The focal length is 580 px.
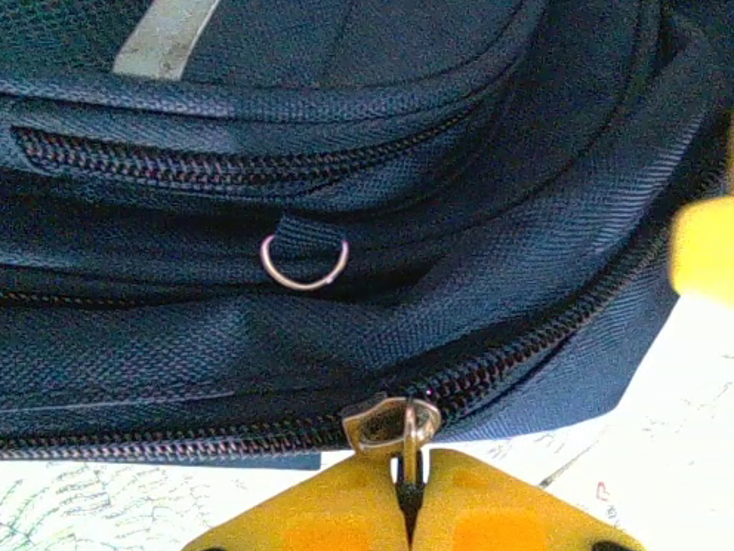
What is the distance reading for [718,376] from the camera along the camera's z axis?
33.1cm

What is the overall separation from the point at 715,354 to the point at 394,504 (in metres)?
0.333

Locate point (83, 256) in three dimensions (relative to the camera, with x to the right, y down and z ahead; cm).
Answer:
(-4.4, -0.3, 9.2)

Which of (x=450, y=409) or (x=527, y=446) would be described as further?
(x=527, y=446)

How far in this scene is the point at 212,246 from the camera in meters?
0.094

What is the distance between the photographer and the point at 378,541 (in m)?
0.067

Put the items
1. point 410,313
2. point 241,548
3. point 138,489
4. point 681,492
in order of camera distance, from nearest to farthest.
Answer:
point 241,548, point 410,313, point 138,489, point 681,492

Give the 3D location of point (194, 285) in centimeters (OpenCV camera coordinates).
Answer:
(-2.7, 0.2, 9.2)

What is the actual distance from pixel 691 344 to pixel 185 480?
0.927 ft

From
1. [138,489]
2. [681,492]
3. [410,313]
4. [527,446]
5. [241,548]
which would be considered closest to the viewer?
[241,548]

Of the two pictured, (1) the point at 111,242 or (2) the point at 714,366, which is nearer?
(1) the point at 111,242

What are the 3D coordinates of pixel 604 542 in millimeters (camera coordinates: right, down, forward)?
(26, 30, 62)

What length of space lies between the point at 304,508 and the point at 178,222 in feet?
0.160

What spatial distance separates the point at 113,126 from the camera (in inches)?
3.29

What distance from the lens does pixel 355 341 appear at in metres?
0.086

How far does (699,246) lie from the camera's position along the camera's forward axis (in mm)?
92

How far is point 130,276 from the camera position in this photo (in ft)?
0.302

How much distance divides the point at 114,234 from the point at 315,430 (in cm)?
4.4

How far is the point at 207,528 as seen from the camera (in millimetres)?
218

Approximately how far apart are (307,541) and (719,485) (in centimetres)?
33.3

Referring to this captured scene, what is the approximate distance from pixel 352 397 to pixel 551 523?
32mm

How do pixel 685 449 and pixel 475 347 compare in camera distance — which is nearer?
pixel 475 347

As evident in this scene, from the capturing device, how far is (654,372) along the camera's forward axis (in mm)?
313
